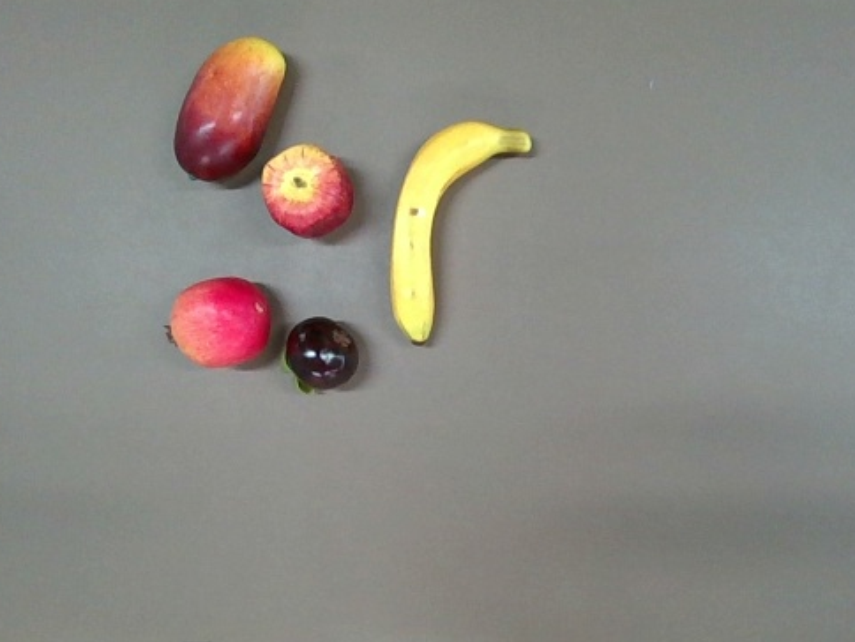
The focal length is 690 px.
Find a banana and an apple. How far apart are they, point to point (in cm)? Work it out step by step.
Banana: pixel (417, 221), depth ~ 54.9 cm
Apple: pixel (306, 190), depth ~ 52.9 cm
Difference across the image ~ 8.7 cm
Depth difference = 54.9 - 52.9 = 2.0 cm
Distance = sqrt(difference across the image**2 + depth difference**2) = sqrt(8.7**2 + 2.0**2) = 8.9 cm
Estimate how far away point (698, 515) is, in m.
0.607
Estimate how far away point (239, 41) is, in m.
0.535
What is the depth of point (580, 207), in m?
0.578
